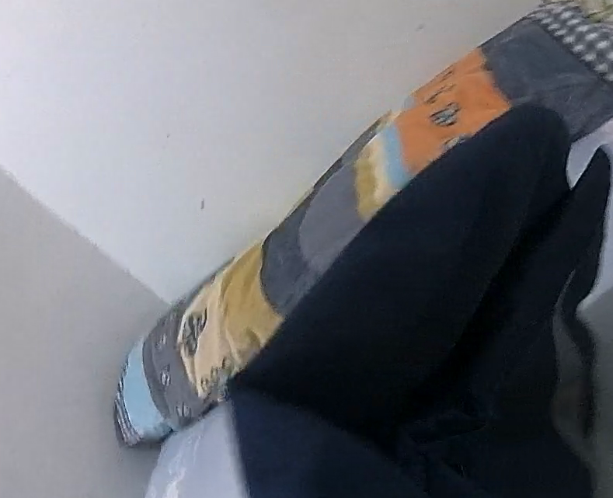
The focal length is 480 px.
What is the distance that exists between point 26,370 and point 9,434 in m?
0.174

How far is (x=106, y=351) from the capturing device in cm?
122.2

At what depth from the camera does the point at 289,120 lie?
1159 millimetres

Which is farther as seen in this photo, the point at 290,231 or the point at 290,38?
the point at 290,38

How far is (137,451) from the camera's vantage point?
107.4cm

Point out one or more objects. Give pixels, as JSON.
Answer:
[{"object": "navy garment", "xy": [475, 444]}]

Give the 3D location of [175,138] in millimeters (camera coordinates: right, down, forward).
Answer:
(-352, -299, 1221)

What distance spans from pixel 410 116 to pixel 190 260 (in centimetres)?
90.9

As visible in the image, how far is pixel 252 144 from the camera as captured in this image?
120.4cm

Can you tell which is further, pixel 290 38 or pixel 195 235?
pixel 195 235

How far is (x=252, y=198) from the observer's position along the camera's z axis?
127.8 cm

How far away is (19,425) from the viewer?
0.912 meters

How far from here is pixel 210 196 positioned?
1295mm

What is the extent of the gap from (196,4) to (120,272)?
2.699 ft

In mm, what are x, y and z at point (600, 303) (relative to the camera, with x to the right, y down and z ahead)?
(222, 34, 316)

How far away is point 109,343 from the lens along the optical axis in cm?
124.7

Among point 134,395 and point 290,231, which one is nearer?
point 290,231

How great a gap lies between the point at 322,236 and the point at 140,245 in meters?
0.876
